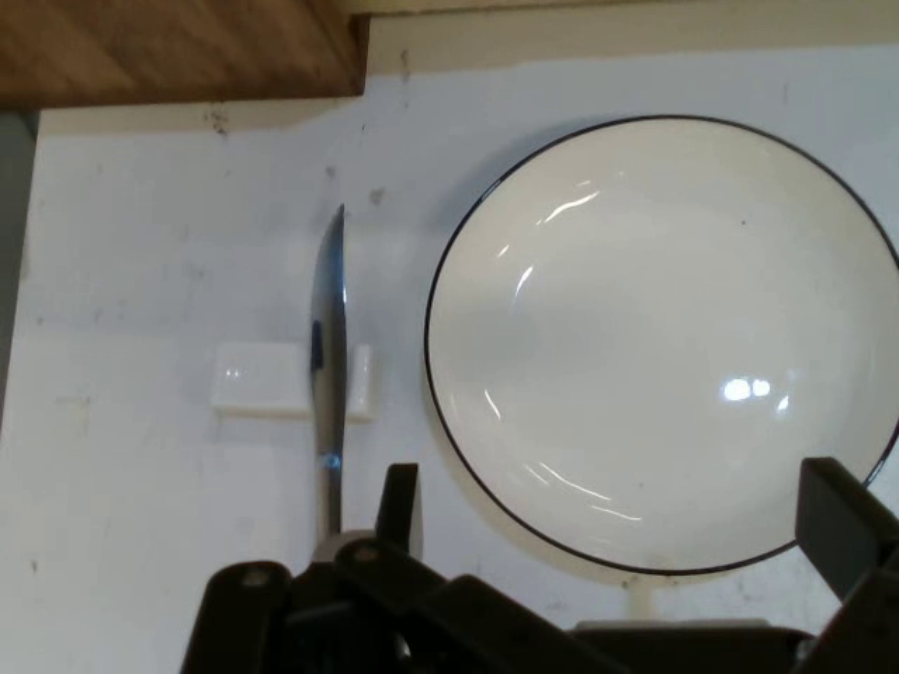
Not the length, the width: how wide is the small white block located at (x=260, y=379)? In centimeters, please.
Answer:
4 cm
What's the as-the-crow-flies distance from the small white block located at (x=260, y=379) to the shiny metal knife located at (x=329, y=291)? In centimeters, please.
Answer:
5 cm
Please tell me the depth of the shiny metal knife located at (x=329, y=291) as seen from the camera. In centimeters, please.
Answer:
39 cm
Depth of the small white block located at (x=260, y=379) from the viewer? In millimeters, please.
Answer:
370 mm
